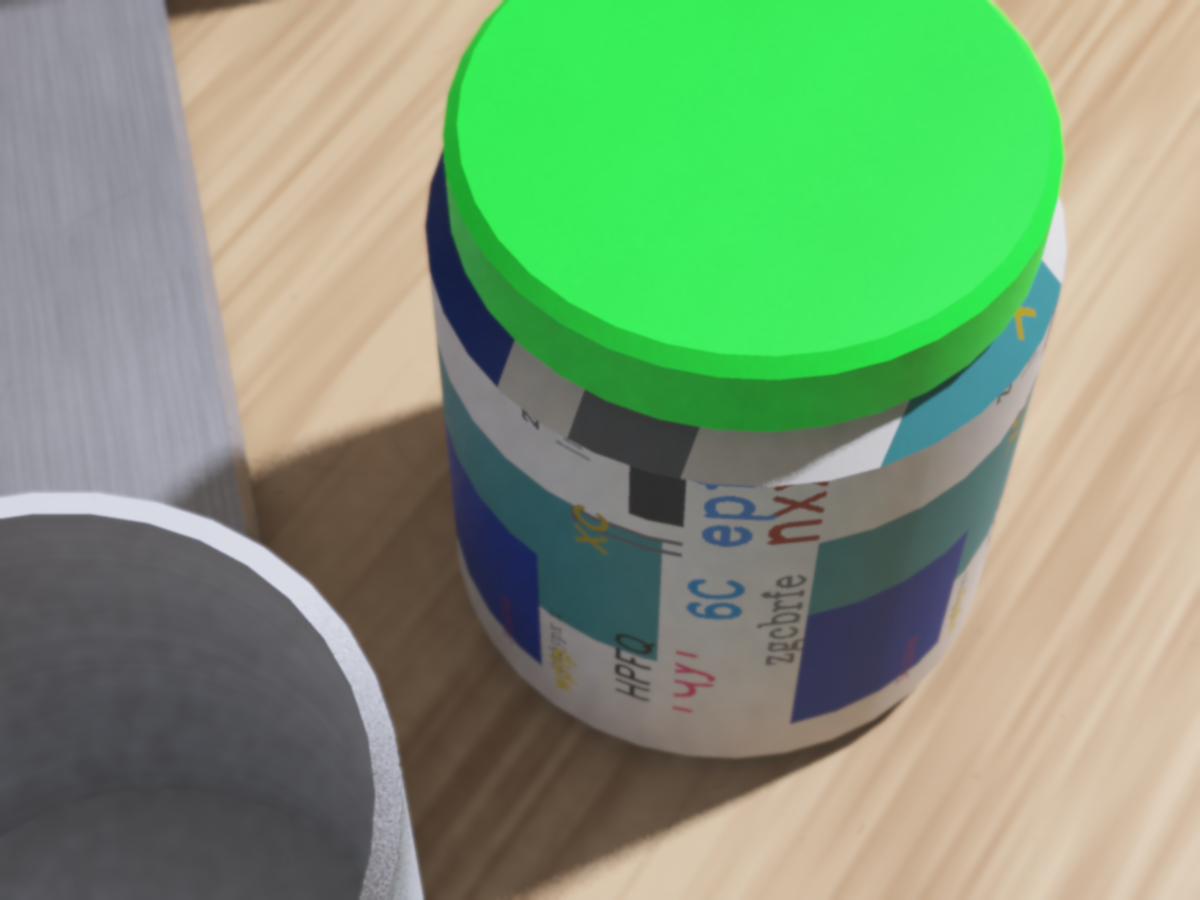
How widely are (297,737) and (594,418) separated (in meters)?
0.066

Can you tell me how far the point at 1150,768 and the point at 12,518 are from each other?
0.584 feet

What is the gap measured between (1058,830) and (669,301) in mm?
122

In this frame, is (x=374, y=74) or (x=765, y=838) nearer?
(x=765, y=838)

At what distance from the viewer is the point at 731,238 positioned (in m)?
0.268

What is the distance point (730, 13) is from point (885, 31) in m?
0.020

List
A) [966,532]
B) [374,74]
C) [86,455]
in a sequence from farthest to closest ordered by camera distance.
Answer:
[374,74]
[86,455]
[966,532]

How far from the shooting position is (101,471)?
0.358 meters

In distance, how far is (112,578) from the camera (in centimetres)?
28.2

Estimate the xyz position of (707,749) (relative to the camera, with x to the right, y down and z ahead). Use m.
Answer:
(0.016, 0.045, 0.334)

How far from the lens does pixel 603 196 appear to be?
272mm

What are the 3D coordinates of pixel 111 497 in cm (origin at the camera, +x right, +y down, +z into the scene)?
(-6.0, 0.6, 27.0)

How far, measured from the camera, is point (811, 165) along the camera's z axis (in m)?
0.274

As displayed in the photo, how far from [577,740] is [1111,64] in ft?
0.578

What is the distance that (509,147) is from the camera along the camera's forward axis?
10.87 inches

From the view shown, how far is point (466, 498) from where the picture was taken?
1.053 ft

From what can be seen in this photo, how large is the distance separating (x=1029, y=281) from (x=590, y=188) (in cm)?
5.6

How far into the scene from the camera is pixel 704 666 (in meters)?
0.312

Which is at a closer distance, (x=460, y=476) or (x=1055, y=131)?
(x=1055, y=131)

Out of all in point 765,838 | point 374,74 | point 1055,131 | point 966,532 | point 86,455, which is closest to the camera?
point 1055,131

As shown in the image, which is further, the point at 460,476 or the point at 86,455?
the point at 86,455

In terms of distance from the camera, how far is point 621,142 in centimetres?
27.7

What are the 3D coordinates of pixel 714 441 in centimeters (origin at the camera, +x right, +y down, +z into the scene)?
(1.4, -0.1, 27.1)
